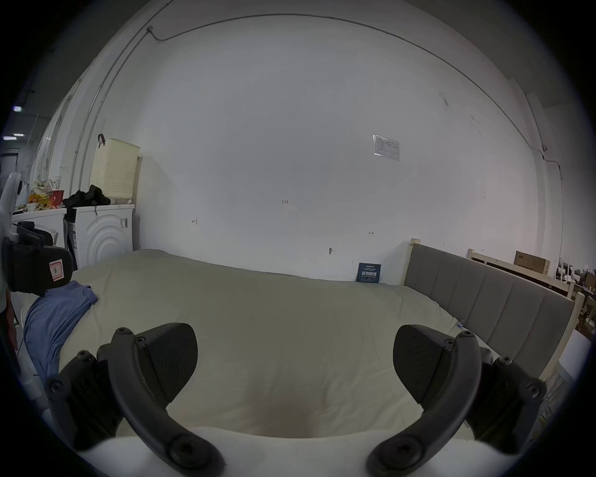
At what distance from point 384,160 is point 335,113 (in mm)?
486

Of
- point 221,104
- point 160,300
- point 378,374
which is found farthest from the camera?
point 221,104

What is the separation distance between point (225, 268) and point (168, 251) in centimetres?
58.1

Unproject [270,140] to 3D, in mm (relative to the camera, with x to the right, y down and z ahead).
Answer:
(-183, -661, 1060)

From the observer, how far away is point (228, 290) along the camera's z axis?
0.760m

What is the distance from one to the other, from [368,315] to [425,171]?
1171mm

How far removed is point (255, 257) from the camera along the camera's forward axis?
116.3 centimetres

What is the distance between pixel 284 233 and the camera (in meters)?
1.144

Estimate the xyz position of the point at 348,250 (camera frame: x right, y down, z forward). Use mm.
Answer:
(342, 77, 1162)

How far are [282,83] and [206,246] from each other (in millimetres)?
1345

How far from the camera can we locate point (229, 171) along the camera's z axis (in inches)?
42.82

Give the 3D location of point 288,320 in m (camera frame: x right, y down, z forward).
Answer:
(-0.034, 0.299, 0.602)

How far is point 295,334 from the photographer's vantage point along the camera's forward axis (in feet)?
1.715

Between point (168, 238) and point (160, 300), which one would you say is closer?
point (160, 300)

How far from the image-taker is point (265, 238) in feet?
3.764

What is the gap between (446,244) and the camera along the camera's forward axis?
1.157 meters

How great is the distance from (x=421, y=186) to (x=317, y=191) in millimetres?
817

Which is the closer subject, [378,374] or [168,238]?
[378,374]

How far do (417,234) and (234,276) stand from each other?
130.2 cm

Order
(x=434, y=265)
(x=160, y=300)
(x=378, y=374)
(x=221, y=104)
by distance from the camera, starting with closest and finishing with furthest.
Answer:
(x=378, y=374) < (x=160, y=300) < (x=434, y=265) < (x=221, y=104)

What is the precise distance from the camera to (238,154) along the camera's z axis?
107.1 cm

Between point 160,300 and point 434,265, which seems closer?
point 160,300

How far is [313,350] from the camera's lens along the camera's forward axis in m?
0.455
